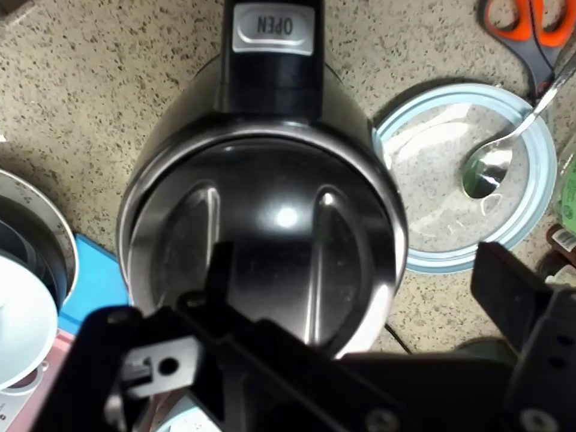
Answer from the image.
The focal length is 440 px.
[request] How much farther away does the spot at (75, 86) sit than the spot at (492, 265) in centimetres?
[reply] approx. 22.7cm
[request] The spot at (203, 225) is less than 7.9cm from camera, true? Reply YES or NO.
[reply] NO
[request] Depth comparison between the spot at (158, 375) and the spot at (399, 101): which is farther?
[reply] the spot at (399, 101)
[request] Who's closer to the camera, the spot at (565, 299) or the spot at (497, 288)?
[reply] the spot at (565, 299)
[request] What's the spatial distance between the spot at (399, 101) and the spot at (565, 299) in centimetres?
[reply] approx. 30.5cm
